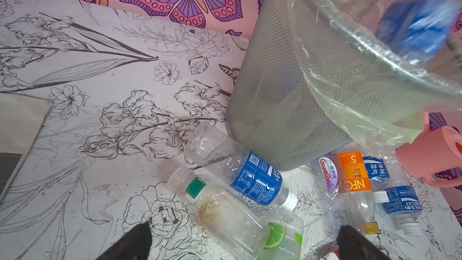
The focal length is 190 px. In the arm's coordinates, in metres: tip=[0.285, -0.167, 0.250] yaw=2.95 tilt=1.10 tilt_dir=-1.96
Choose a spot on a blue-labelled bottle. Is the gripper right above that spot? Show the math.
Blue-labelled bottle: at (211, 148)
Spot straight below the gripper: (187, 255)
Gap right in the image ~ 0.015 m
Gap up in the image ~ 0.154 m
Image right, in the arm's axes = (cos(yaw), sin(yaw)) = (cos(2.95), sin(2.95)) = (-0.982, 0.190)
Image up, in the arm's axes = (-sin(yaw), cos(yaw)) = (-0.190, -0.982)
Move = gap right * image right + gap up * image up = 0.015 * (-0.982, 0.190) + 0.154 * (-0.190, -0.982) = (-0.044, -0.148) m
New position = tip + move = (0.285, -0.167) + (-0.044, -0.148) = (0.241, -0.315) m
Distance to move = sqrt((-0.044)**2 + (-0.148)**2) = 0.154 m
Lined up (within 0.02 m)? 0.154 >= 0.02, so no
